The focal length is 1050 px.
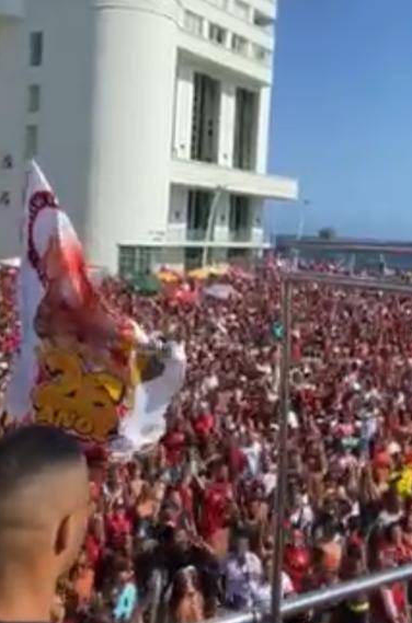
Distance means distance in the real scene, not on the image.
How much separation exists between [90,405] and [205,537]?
8.62 feet

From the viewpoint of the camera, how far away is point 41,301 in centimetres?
789

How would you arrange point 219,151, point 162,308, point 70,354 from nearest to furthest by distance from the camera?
1. point 70,354
2. point 162,308
3. point 219,151

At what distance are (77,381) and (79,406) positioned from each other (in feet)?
0.58

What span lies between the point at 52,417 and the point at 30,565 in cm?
575

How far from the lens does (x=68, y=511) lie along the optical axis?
1855mm

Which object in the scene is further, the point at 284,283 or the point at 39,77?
the point at 39,77

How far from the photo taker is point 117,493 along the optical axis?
1013 centimetres

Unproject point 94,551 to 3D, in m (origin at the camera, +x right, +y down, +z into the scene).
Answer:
(-0.85, 1.84, 8.28)

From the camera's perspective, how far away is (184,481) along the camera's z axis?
420 inches

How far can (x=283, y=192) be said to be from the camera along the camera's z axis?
6679 centimetres

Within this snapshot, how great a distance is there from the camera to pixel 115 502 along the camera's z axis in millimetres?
9771

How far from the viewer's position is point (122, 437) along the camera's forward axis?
8.09 metres

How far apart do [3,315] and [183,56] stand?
36.9 meters

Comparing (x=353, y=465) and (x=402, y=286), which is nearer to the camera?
(x=402, y=286)

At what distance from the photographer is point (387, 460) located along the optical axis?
428 inches

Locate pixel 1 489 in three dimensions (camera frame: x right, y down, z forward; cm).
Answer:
(-35, 30, 183)

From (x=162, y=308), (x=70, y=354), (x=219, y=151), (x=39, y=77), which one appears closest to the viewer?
(x=70, y=354)

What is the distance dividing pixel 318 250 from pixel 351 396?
9.88 m

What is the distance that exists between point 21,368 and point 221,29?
59.5m

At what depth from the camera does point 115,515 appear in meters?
9.33

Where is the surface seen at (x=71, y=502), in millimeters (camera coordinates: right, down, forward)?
(-233, 330, 1864)

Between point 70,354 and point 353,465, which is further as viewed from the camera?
point 353,465
